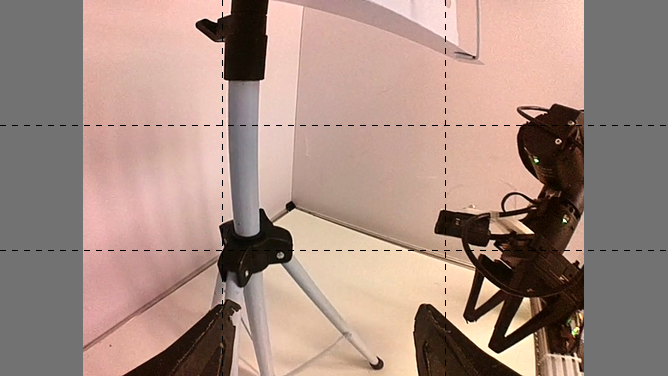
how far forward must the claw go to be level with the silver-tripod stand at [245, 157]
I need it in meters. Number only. 0.091
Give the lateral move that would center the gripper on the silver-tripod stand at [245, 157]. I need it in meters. left 0.050
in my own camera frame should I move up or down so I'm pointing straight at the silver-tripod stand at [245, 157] up
